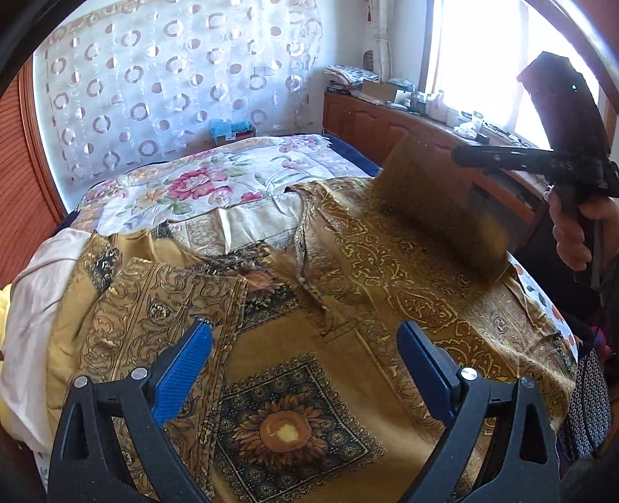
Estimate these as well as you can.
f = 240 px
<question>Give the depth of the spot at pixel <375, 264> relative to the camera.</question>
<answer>Around 23.9 cm</answer>
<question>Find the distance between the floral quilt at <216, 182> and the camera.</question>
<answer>Around 88.0 cm</answer>
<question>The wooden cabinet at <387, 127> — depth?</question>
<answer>Around 138.6 cm</answer>
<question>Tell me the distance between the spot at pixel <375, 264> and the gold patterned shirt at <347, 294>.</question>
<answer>Around 5.4 cm</answer>
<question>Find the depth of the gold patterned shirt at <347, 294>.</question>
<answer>Around 20.7 cm</answer>
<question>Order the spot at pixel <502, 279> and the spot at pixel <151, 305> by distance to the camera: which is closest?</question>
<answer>The spot at pixel <151, 305></answer>
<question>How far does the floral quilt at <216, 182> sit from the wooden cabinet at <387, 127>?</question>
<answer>Around 120.9 cm</answer>
